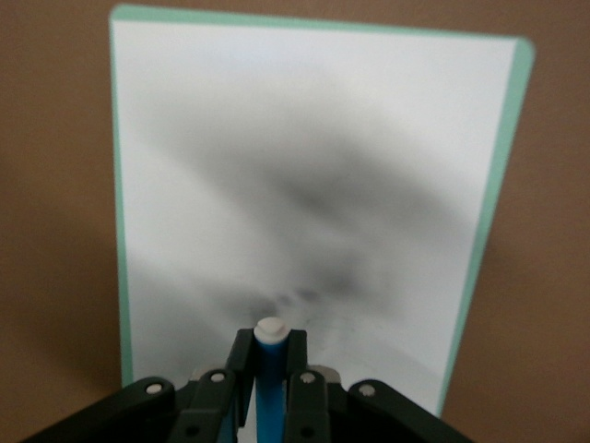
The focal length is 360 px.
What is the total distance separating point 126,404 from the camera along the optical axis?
0.328 ft

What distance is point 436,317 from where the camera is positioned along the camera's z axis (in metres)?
0.216

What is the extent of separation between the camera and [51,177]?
0.224m

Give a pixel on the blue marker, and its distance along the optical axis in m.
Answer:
(271, 387), 0.151 m

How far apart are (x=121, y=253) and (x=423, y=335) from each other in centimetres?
19.9

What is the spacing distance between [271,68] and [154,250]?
0.432ft

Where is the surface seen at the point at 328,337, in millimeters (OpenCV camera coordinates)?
(20, 73, 228)

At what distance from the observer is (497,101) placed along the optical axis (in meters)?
0.182

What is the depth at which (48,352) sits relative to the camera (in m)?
0.260

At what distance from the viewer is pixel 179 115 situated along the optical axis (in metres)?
0.203

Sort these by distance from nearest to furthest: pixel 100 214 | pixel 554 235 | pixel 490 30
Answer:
pixel 490 30
pixel 554 235
pixel 100 214

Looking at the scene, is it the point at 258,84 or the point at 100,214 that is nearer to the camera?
the point at 258,84

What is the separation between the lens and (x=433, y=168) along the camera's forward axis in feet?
0.637

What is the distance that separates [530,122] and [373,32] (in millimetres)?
94

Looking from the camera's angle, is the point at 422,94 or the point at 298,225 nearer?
the point at 422,94

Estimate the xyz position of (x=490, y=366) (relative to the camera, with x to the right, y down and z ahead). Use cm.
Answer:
(12.1, 9.0, 22.1)

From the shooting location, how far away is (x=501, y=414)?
229 millimetres

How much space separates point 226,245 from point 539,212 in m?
0.180
